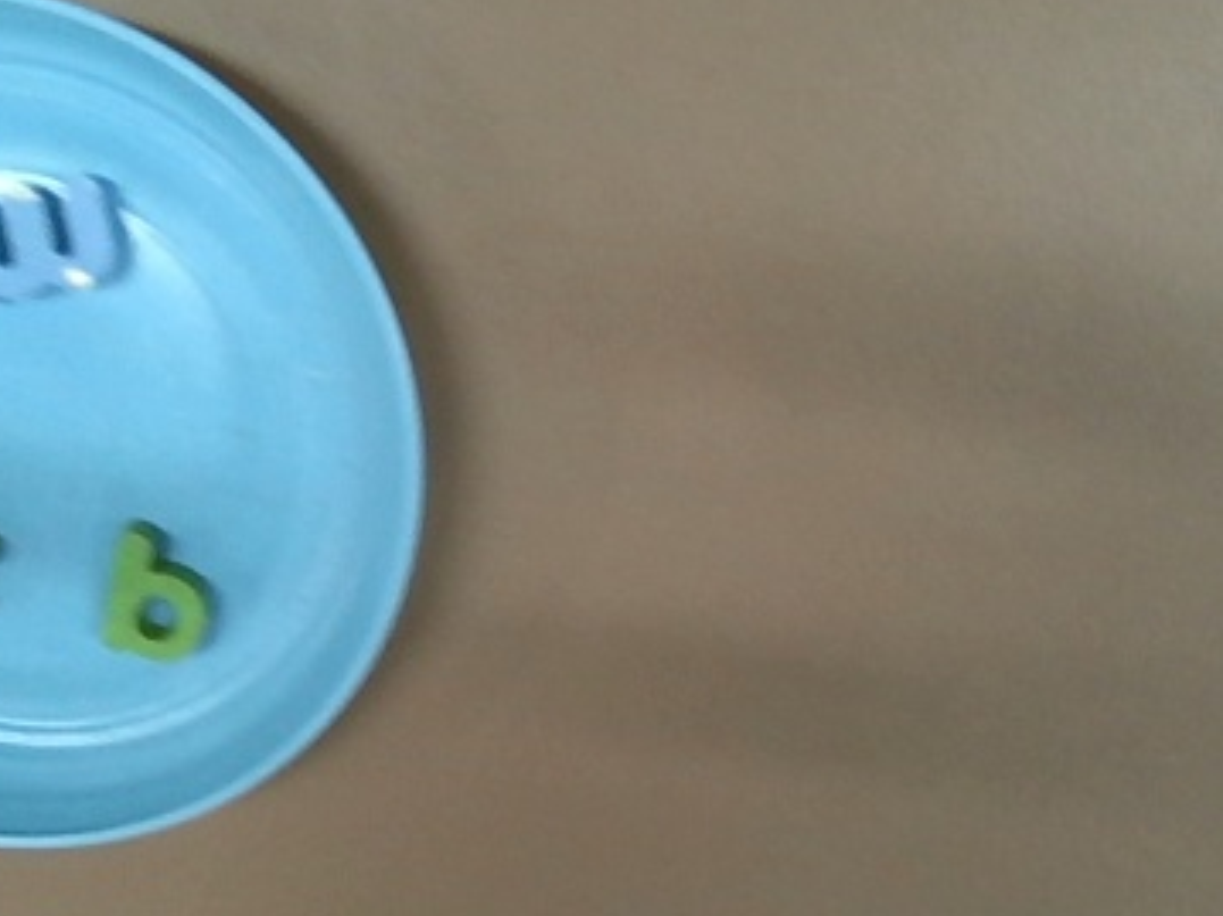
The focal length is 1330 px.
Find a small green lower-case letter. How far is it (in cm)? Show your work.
Location: (158, 601)
Edge pixels: (114, 585), (208, 600)
Size in pixels = √((208 − 114)² + (600 − 585)²) = 95 px
Actual size ≈ 2.3 cm
Distance = focal length × actual size ÷ size in pixels = 1330 × 2.3 ÷ 95 = 32.2 cm
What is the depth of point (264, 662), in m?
0.324
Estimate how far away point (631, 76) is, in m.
0.294
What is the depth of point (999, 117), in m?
0.297
